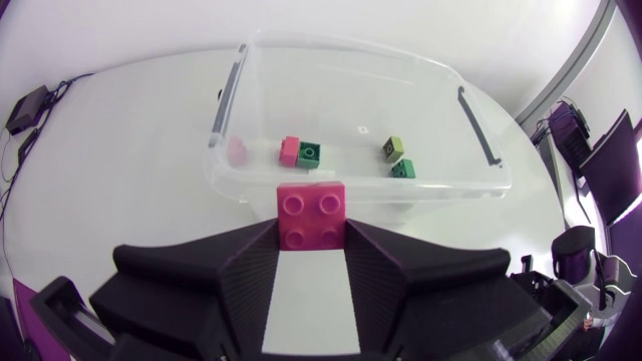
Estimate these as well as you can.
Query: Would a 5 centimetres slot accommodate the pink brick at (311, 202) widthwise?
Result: yes
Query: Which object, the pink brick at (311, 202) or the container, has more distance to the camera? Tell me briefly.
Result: The container, it's more distant.
